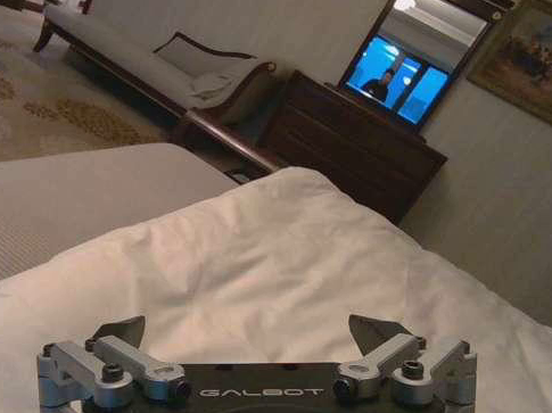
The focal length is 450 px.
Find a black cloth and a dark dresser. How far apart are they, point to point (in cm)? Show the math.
Black cloth: at (377, 90), depth ≈ 326.0 cm
Dark dresser: at (321, 130), depth ≈ 303.5 cm
Gap across the image ≈ 56.7 cm
Depth gap = 326.0 − 303.5 = 22.5 cm
Distance = √(gap across the image² + depth gap²) = √(56.7² + 22.5²) = 61.0 cm
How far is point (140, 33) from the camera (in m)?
3.776
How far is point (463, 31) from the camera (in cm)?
300.1
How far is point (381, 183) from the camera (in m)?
2.973
